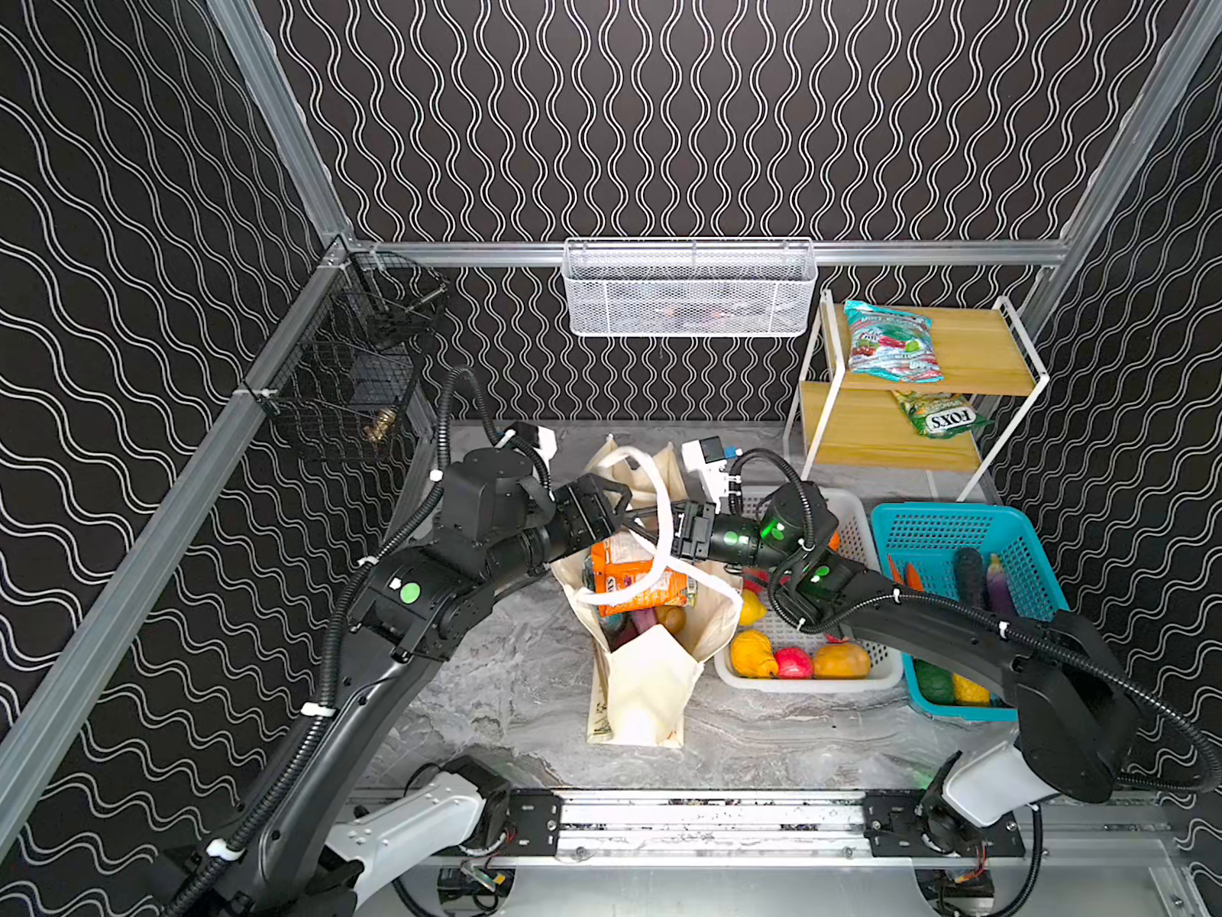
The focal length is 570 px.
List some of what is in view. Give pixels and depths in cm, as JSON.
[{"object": "brown potato", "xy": [674, 617], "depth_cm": 85.7}, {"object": "aluminium base rail", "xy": [733, 827], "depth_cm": 77.1}, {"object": "red apple front", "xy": [793, 662], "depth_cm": 83.2}, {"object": "green red snack bag", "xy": [894, 345], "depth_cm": 82.0}, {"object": "dark green cucumber", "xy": [969, 560], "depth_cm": 97.6}, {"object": "white wooden two-tier shelf", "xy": [913, 426], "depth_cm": 99.2}]
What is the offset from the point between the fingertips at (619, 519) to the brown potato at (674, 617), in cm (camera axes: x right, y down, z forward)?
6.4, 15.9, 19.7
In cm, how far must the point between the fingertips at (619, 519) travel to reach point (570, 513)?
10.8
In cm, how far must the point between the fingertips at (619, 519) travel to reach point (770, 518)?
17.9
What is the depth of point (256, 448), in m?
0.755
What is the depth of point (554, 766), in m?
0.807
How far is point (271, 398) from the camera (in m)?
0.720
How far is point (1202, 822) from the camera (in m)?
0.709
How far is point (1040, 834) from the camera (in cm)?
71.3
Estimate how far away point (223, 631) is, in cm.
69.9
